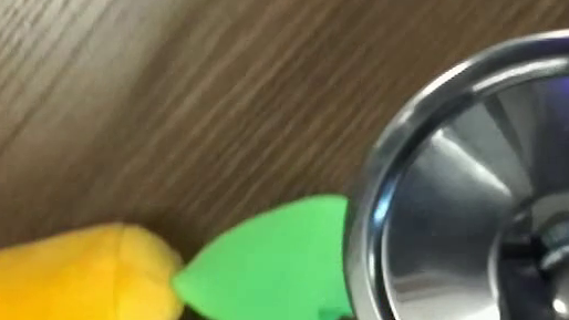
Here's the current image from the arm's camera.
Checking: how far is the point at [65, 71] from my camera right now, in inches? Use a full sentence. In camera coordinates, the point at [65, 71] has a depth of 10.4 in.
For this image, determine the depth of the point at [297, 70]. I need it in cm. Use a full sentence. Looking through the camera, the point at [297, 70] is about 25.7 cm away.
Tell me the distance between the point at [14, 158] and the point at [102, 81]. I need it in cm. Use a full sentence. The direct distance between the point at [14, 158] and the point at [102, 81] works out to 3.7 cm.
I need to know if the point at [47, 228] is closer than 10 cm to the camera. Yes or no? No.
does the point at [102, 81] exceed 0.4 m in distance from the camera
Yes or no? No.
